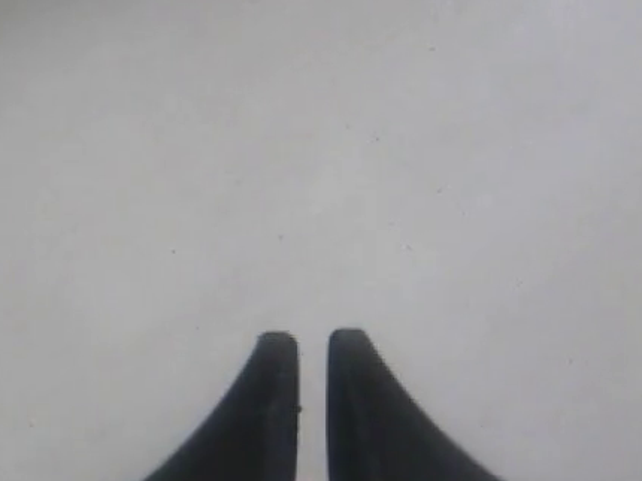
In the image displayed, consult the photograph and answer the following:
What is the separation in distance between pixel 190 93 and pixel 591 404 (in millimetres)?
253

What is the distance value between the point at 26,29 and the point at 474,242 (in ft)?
0.830

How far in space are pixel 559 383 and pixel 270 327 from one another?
0.144m

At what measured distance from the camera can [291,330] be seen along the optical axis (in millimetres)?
364

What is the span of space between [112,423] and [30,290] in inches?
3.06

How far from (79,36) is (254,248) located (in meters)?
0.142

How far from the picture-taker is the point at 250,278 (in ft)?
1.203

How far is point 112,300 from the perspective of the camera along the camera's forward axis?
14.37 inches

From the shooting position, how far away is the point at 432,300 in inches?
14.45

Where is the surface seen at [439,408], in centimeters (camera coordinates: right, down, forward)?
(5.8, 8.3, 36.1)

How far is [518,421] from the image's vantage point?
1.184ft

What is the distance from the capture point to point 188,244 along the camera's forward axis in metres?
0.368

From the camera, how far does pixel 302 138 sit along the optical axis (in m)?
0.375

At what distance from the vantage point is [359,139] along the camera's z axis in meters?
0.375

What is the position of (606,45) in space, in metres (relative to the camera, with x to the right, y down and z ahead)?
(0.146, -0.099, 0.381)

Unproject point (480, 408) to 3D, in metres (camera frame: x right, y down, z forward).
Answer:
(0.078, 0.082, 0.361)

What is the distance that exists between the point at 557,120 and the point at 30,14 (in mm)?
275

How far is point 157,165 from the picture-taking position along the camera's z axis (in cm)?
37.2
